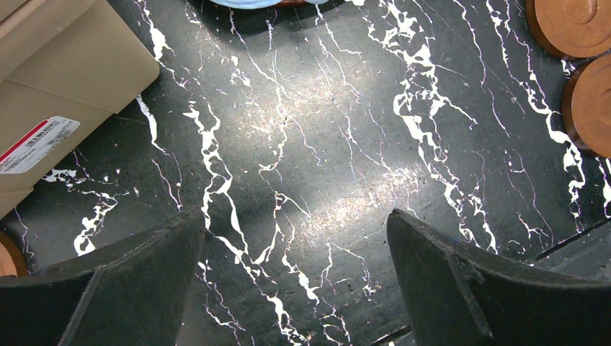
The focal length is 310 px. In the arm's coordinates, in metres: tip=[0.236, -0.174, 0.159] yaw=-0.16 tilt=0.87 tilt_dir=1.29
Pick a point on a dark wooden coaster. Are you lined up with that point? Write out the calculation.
Dark wooden coaster: at (586, 99)
Where the gripper would land if lowered vertically: (276, 193)
Error right in the picture ≈ 0.322 m
Error up in the picture ≈ 0.096 m
Picture right, in the arm's axes = (cos(yaw), sin(yaw)) = (cos(-0.16), sin(-0.16)) = (0.987, -0.159)
Picture up, in the arm's axes = (-sin(yaw), cos(yaw)) = (0.159, 0.987)
Move = error right * picture right + error up * picture up = 0.322 * (0.987, -0.159) + 0.096 * (0.159, 0.987) = (0.333, 0.044) m
Target = tip + move = (0.236, -0.174) + (0.333, 0.044) = (0.569, -0.130) m
Distance to move = sqrt(0.333^2 + 0.044^2) = 0.336 m
Lined up (within 0.02 m)? 0.336 >= 0.02, so no
